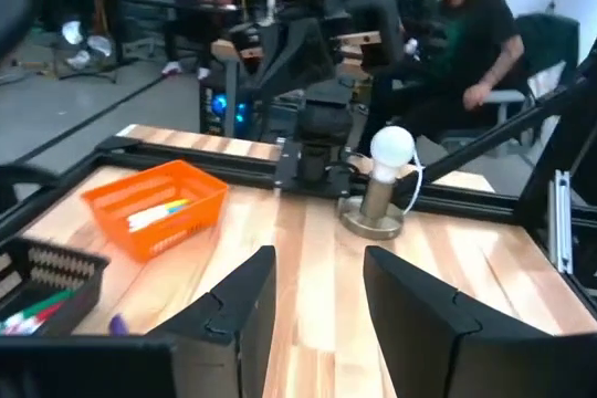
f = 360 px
Turning the camera which way, right or left, would succeed in moving the black basket located at <27, 270> toward the centre of the frame?
left
Should someone behind the camera, looking the same way, grab the black basket located at <27, 270> with their left or right hand to avoid reaching across their body?
left
